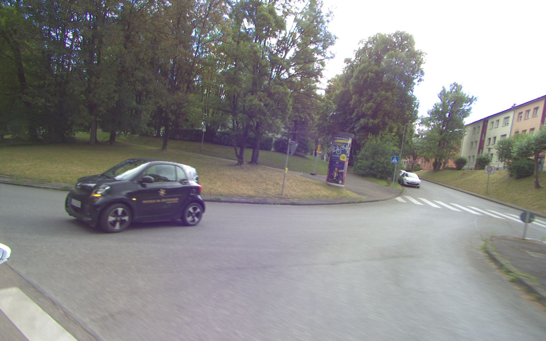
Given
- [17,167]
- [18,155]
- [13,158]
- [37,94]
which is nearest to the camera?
[17,167]

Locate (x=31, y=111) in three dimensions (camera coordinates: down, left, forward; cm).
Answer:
(-512, 1945, 2247)

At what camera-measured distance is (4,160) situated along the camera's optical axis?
1427 cm

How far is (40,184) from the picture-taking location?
10.9 m

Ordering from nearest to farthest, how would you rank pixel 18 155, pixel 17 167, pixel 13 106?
pixel 17 167
pixel 18 155
pixel 13 106

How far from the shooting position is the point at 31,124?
82.9 feet

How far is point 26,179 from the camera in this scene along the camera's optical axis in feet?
37.0

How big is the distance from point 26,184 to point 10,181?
102cm

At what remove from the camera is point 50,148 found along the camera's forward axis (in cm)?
2154

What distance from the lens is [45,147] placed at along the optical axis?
21.9 meters

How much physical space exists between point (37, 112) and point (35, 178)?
51.1ft

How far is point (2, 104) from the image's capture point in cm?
2021

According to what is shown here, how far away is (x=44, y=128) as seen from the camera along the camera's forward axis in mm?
22702

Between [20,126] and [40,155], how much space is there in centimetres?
827

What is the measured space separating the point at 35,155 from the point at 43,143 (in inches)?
408

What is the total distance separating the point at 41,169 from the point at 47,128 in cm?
1329

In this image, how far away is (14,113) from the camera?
70.4 feet

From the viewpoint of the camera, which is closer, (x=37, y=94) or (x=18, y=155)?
(x=18, y=155)

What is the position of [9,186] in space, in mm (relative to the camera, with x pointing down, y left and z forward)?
(283, 9723, 10299)

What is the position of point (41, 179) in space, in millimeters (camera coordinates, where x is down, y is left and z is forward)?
(47, 9495, 11462)

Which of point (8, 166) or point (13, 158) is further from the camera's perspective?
point (13, 158)

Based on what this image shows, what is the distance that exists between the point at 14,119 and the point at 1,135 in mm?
1979
